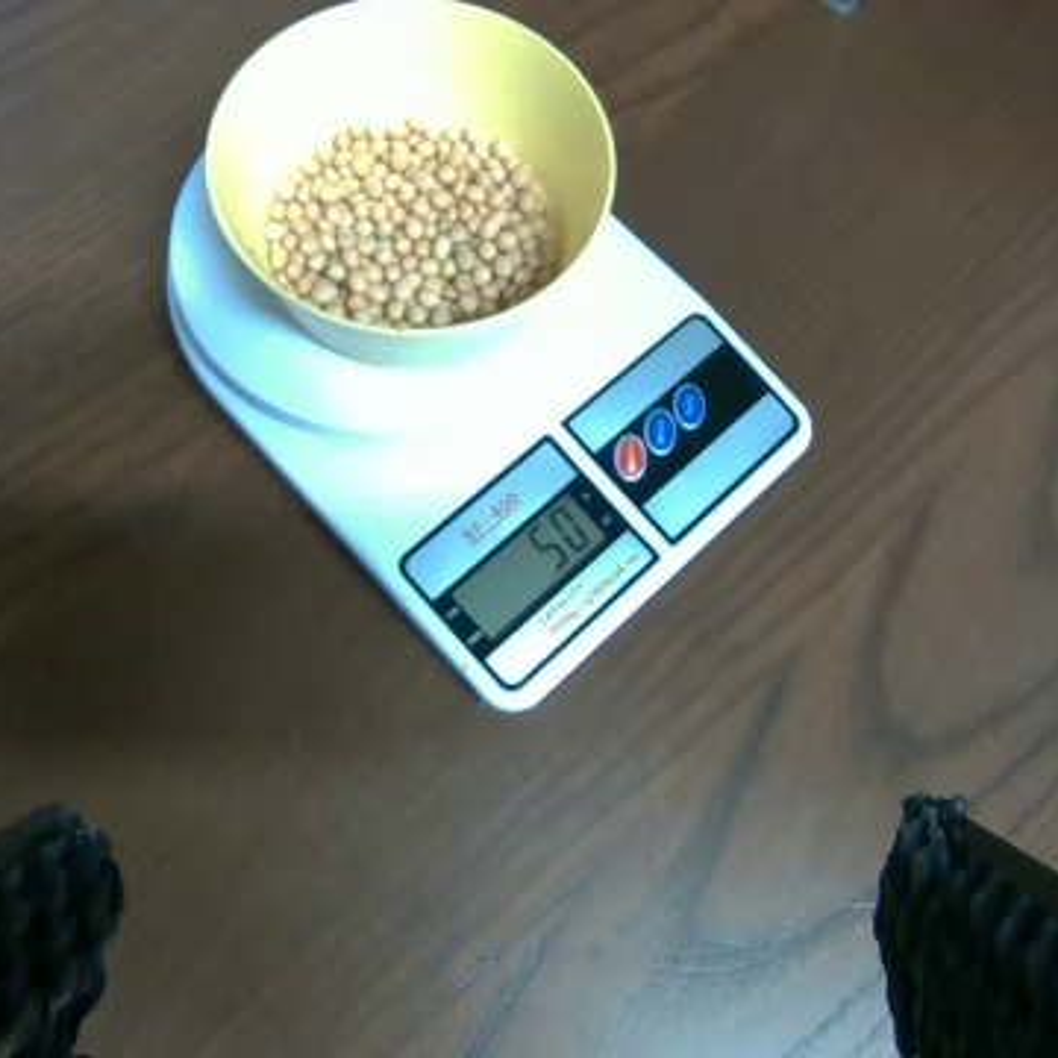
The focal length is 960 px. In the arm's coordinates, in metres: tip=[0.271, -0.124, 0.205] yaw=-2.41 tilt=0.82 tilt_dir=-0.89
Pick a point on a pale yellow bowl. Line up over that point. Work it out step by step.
Pale yellow bowl: at (386, 60)
Where the gripper would land: (467, 884)
Gap right in the image ≈ -0.034 m
Gap up in the image ≈ 0.252 m
Image right, in the arm's axes = (cos(yaw), sin(yaw)) = (cos(-2.41), sin(-2.41)) = (-0.744, -0.668)
Image up, in the arm's axes = (-sin(yaw), cos(yaw)) = (0.668, -0.744)
Move = gap right * image right + gap up * image up = -0.034 * (-0.744, -0.668) + 0.252 * (0.668, -0.744) = (0.194, -0.165) m
Goal = tip + move = (0.271, -0.124) + (0.194, -0.165) = (0.465, -0.289) m
Distance to move = sqrt(0.194^2 + (-0.165)^2) = 0.255 m
Already lined up (within 0.02 m)? 0.255 >= 0.02, so no
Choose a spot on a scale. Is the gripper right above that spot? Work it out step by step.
Scale: at (530, 474)
Where the gripper would land: (467, 884)
Gap right in the image ≈ 0.018 m
Gap up in the image ≈ 0.128 m
Image right, in the arm's axes = (cos(yaw), sin(yaw)) = (cos(-2.41), sin(-2.41)) = (-0.744, -0.668)
Image up, in the arm's axes = (-sin(yaw), cos(yaw)) = (0.668, -0.744)
Move = gap right * image right + gap up * image up = 0.018 * (-0.744, -0.668) + 0.128 * (0.668, -0.744) = (0.072, -0.107) m
Goal = tip + move = (0.271, -0.124) + (0.072, -0.107) = (0.343, -0.231) m
Distance to move = sqrt(0.072^2 + (-0.107)^2) = 0.129 m
Lined up (within 0.02 m)? 0.129 >= 0.02, so no
